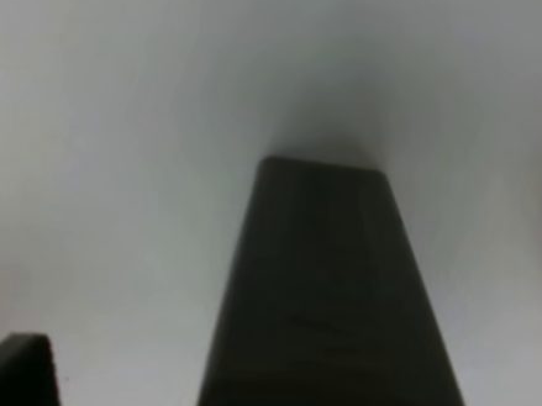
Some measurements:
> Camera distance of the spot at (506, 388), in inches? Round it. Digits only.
8
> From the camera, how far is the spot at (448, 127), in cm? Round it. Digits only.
19
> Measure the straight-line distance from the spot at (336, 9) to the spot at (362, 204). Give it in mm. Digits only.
50
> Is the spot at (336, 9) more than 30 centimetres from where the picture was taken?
No
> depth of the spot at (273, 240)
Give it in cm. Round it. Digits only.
14
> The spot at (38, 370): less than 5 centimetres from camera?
No
